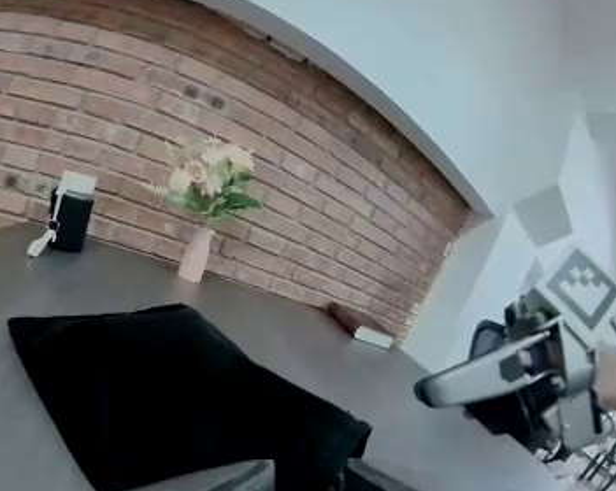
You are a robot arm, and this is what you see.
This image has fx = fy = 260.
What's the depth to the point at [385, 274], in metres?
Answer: The camera is 1.02m from the point at [385, 274].
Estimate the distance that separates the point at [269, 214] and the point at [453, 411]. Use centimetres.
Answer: I get 72cm.
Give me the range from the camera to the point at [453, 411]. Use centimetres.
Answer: The depth is 48cm.
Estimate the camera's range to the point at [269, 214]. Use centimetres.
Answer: Maybe 81cm.
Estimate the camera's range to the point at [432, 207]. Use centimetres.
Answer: 106cm from the camera.
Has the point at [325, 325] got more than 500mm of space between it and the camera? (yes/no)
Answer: yes
